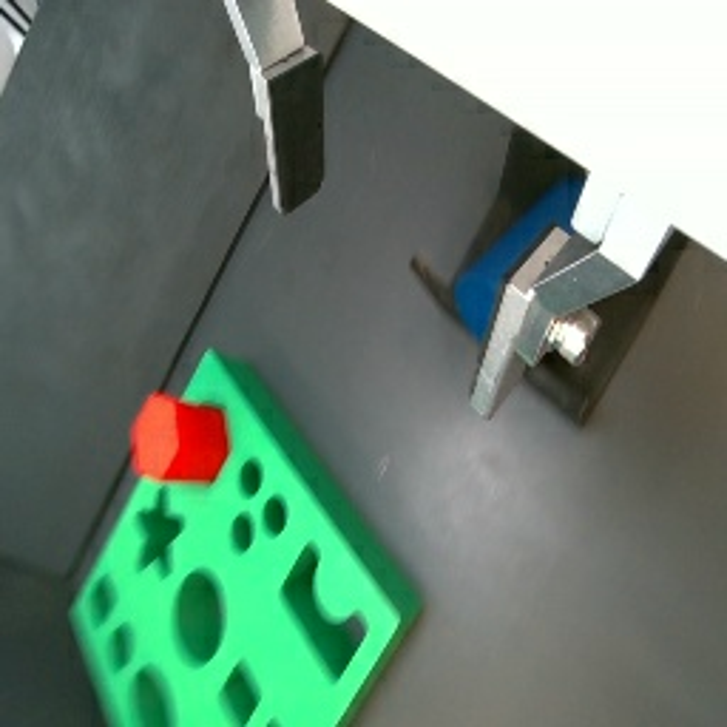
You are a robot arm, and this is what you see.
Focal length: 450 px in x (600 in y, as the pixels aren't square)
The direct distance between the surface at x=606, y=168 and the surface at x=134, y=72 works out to four hundred thirty-four millimetres.
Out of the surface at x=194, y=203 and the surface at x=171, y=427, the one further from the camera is the surface at x=194, y=203.
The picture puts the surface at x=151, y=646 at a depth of three hundred sixty-four millimetres.
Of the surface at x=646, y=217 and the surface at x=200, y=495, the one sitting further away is the surface at x=200, y=495.
